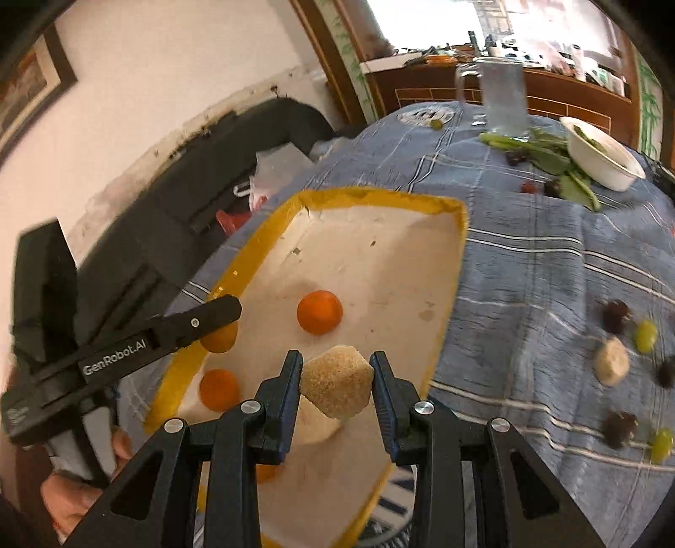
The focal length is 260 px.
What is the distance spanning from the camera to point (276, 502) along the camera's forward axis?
0.13 m

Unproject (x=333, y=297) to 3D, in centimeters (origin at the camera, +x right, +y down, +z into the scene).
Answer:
(0.0, 0.5, 19.7)

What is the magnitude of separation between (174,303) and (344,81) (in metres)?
1.44

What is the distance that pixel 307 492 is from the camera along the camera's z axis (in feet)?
0.43

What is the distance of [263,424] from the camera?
7.5 centimetres

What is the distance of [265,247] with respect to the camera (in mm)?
257

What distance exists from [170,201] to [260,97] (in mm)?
781

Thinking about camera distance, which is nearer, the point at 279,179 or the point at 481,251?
the point at 481,251

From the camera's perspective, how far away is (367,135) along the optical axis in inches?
17.15

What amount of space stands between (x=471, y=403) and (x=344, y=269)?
15.9 cm

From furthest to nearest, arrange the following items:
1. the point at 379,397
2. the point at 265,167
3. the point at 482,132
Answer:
the point at 265,167 → the point at 482,132 → the point at 379,397

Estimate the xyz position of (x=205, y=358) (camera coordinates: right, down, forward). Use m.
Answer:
(-0.117, 0.062, 0.212)

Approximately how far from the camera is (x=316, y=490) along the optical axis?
0.13 meters

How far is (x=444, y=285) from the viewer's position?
0.19 m

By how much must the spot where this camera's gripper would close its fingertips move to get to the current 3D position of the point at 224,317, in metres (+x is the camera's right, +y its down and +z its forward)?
(-0.072, -0.019, 0.028)

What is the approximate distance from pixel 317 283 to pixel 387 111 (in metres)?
1.24

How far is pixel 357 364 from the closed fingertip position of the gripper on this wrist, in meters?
0.03

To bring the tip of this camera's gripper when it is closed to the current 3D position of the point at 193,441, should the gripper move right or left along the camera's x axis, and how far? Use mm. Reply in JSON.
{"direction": "left", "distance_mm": 45}

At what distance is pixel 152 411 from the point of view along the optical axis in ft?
0.54

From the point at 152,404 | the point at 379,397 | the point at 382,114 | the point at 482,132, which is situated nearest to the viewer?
the point at 379,397

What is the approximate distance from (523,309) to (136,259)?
1.03 m

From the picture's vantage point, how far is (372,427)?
0.483 feet

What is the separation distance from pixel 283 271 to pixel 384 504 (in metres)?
0.23

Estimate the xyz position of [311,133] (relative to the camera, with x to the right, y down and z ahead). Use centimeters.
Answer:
(-10.2, -75.3, 107.2)

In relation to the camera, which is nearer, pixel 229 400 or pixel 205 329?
pixel 205 329

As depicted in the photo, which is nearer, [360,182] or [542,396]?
[542,396]

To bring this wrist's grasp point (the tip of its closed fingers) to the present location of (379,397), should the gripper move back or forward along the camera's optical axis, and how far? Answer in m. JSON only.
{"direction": "back", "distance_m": 0.036}
